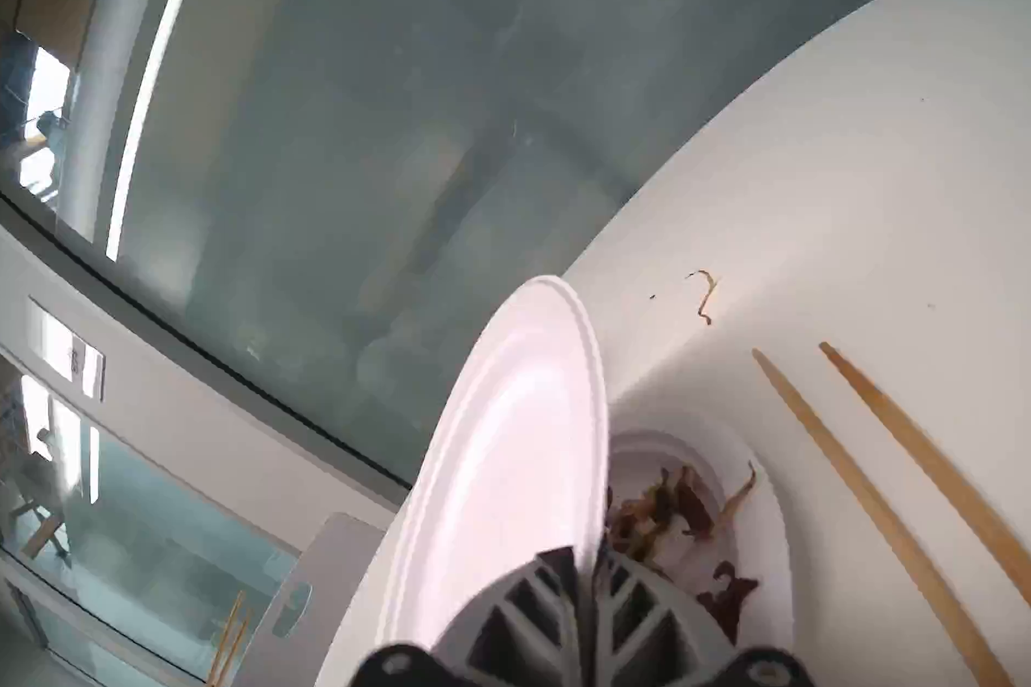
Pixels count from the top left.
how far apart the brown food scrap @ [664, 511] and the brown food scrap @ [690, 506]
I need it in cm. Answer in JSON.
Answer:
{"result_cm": 1.4}
